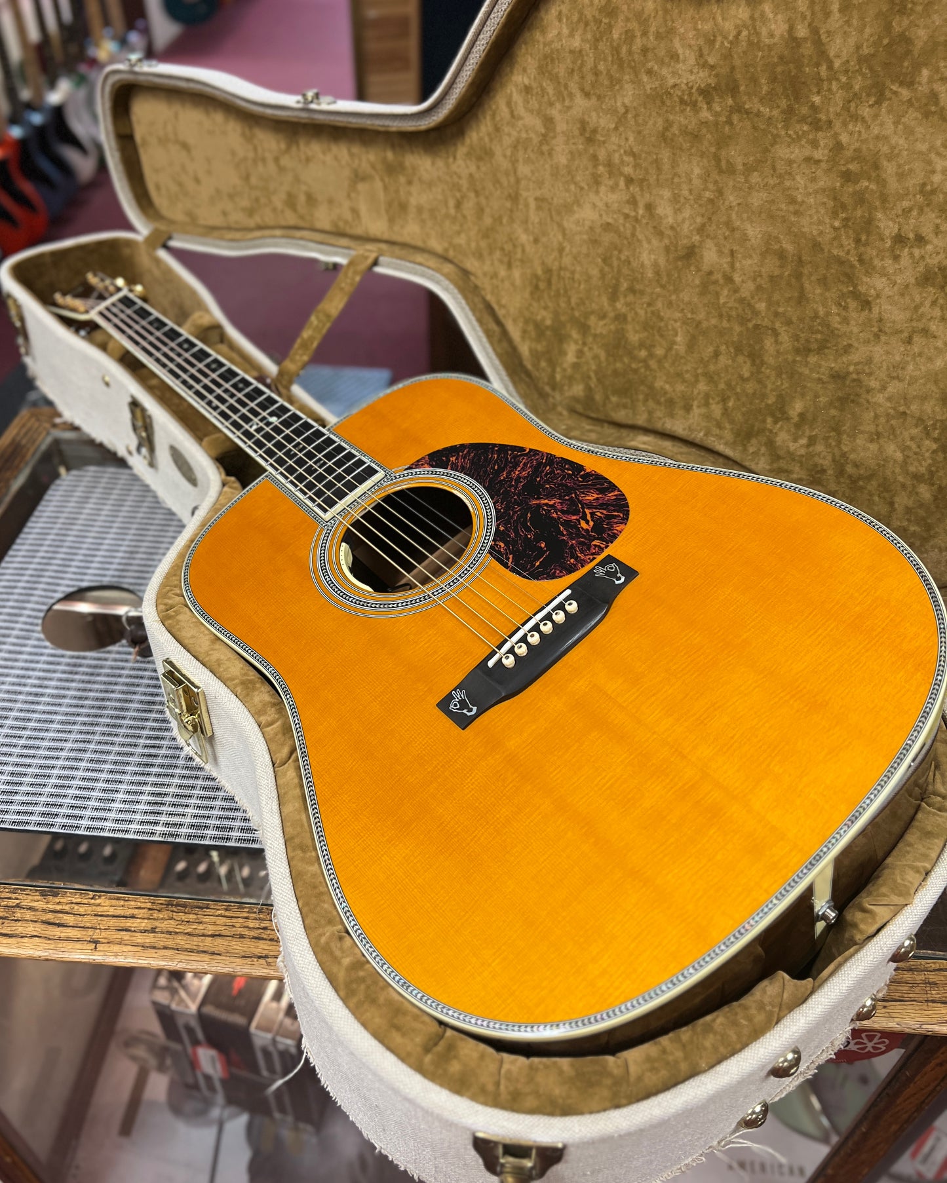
measured depth of the guitar string @ column 320, row 457 ... 92 cm
lens-to-sound hole @ column 407, row 538 distance ... 86 cm
width (the tortoiseshell pickguard @ column 539, row 506) ... 9 cm
length estimate for the brass case latch @ column 186, row 707 ... 8 cm
the brass case latch @ column 186, row 707 z distance from camera ... 84 cm
